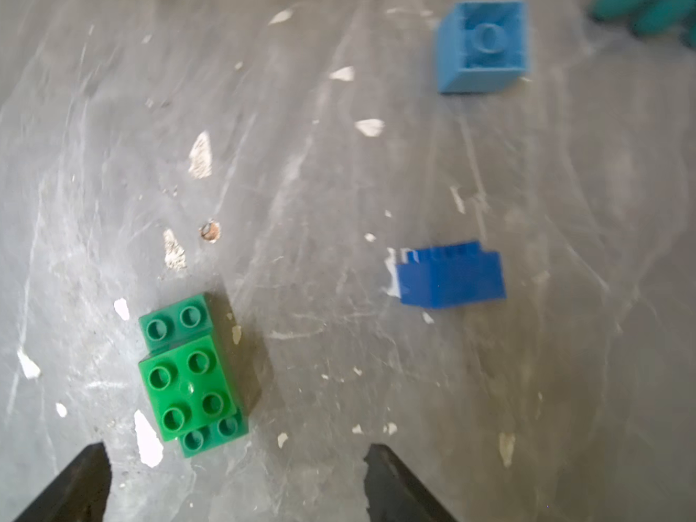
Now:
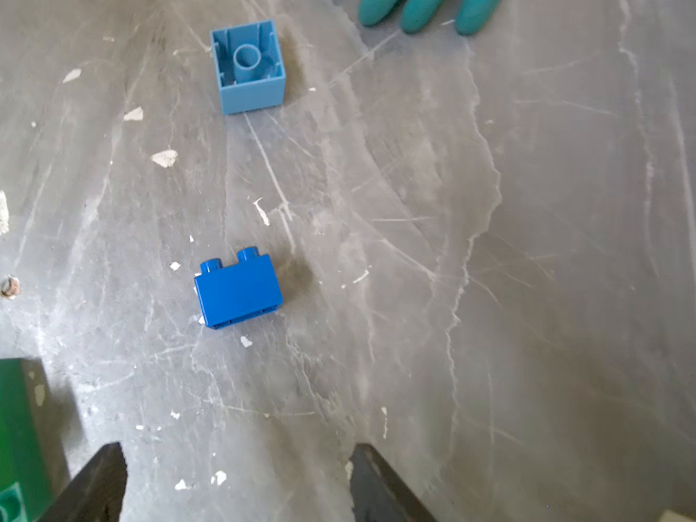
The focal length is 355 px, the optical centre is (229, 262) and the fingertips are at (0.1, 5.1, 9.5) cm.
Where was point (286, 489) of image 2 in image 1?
[447, 446]
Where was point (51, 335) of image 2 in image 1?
[249, 283]
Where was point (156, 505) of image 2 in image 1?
[335, 441]
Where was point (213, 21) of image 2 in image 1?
out of view
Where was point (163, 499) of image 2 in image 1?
[341, 437]
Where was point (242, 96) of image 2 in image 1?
[477, 81]
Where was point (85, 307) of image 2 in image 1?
[282, 263]
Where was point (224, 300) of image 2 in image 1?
[458, 289]
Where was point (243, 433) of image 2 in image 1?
[415, 396]
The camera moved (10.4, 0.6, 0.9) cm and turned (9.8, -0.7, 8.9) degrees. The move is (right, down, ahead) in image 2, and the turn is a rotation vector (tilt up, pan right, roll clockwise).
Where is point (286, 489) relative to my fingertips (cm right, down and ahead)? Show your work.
In image 1: (447, 446)
Lens distortion: small
With the camera's turn undone = (447, 446) rotated by (-9.8, 0.7, -8.9) degrees = (510, 491)
Parallax in x = 510 - 286 = 224 px
Pixels from centre = 510 - 229 = 281 px
Depth = (focal length * move right - pixels from centre * move ahead) / parallax = (355 * 10.4 - 281 * 0.9) / 224 = (3692 - 252.9) / 224 = 3439.1 / 224 = 15.4 cm
Right of the camera ≈ 2.5 cm
Down from the camera ≈ 9.2 cm
From the fingertips = (right, down, depth) - fingertips = (2.5, 9.2, 15.4) - (0.1, 5.1, 9.5) = (2.4, 4.1, 5.9) cm
Would the fingertips close on that exact spot? no
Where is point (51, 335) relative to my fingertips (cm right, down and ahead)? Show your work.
In image 1: (249, 283)
Lens distortion: small
With the camera's turn undone = (249, 283) rotated by (-9.8, 0.7, -8.9) degrees = (262, 341)
Parallax in x = 262 - 51 = 211 px
Pixels from centre = 262 - 229 = 33 px
Depth = (focal length * move right - pixels from centre * move ahead) / parallax = (355 * 10.4 - 33 * 0.9) / 211 = (3692 - 29.7) / 211 = 3662.3 / 211 = 17.4 cm
Right of the camera ≈ -8.9 cm
Down from the camera ≈ 3.3 cm
From the fingertips = (right, down, depth) - fingertips = (-8.9, 3.3, 17.4) - (0.1, 5.1, 9.5) = (-9.0, -1.8, 7.9) cm
Would the fingertips close on that exact spot? no
